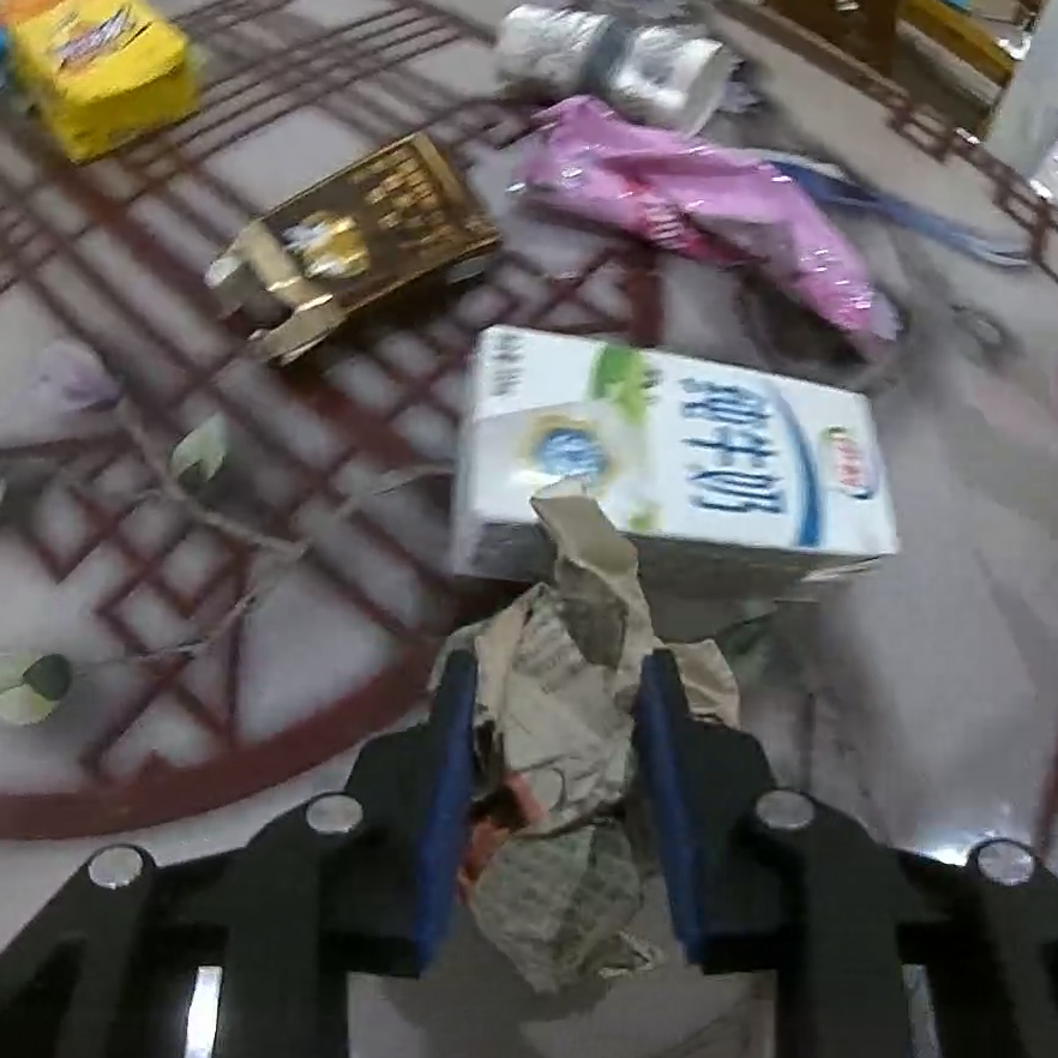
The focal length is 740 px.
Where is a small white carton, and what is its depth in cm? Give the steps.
Position in the image: (746, 484)
Endpoints: (671, 585), (688, 358)
Span in pixels = √((688 - 671)² + (585 - 358)²) = 228 px
Actual span ≈ 5.8 cm
Depth = focal length · actual span / span in pixels = 740 · 5.8 / 228 = 18.8 cm
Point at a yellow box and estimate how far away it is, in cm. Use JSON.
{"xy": [106, 72], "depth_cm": 20.7}
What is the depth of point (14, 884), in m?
0.118
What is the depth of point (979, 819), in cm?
18.5
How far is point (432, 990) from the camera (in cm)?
13.6
